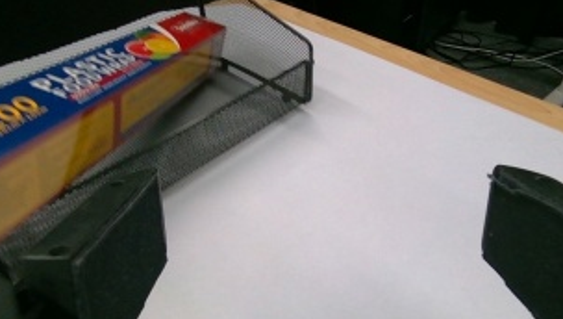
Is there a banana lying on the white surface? No, there isn't a banana on the white surface.
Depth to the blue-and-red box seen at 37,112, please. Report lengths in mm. 237 mm
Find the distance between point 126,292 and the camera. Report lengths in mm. 77 mm
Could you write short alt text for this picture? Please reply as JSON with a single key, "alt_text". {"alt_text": "A robot gripper's view of a colorful plastic wrap-style box in a black mesh tray on a white surface"}
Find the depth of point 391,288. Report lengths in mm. 270 mm
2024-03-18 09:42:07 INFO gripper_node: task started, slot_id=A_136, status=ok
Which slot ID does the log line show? A_136
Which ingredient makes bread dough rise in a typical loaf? Yeast
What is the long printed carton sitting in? The long printed carton is sitting in a black wire mesh tray.
